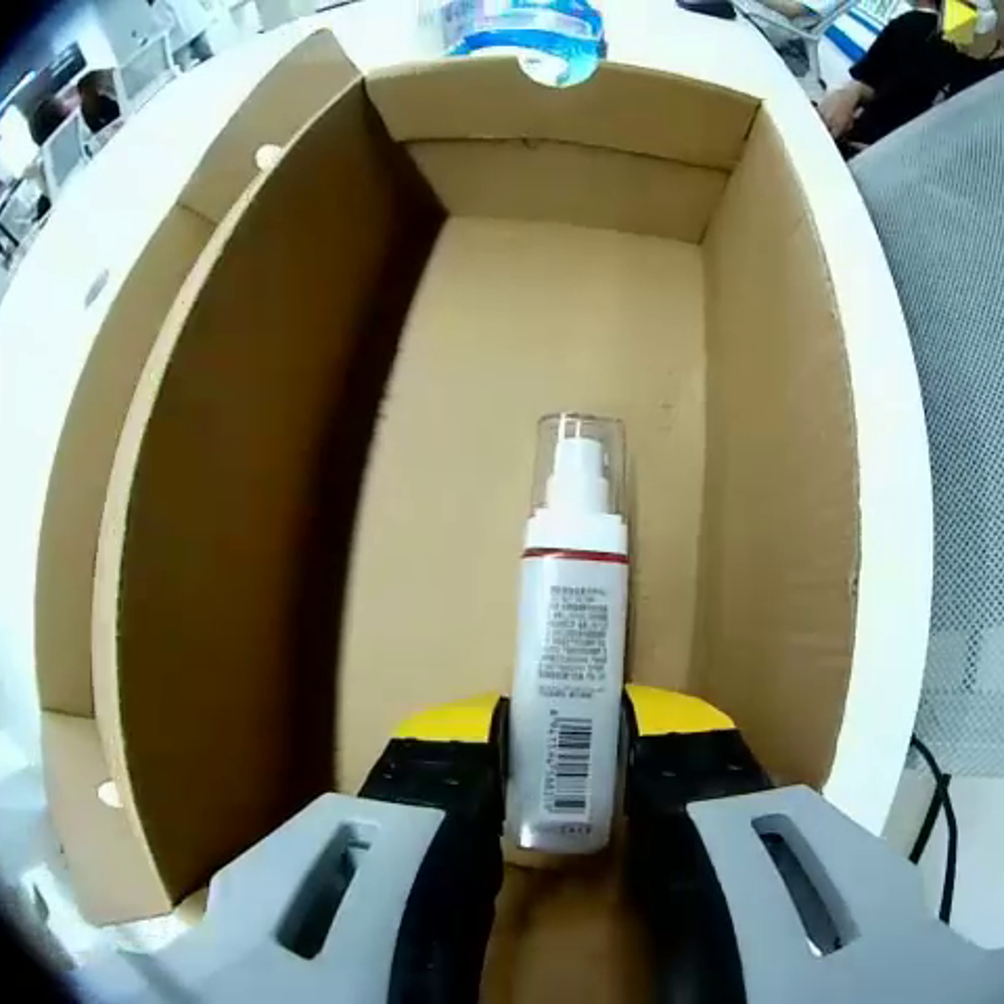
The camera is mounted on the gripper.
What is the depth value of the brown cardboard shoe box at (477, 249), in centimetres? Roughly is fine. 18 cm.
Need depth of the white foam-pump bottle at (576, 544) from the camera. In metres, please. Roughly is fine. 0.11 m.
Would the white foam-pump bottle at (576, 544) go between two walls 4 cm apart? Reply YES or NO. YES.
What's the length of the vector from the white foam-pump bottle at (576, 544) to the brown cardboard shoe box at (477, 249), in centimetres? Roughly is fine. 15 cm.
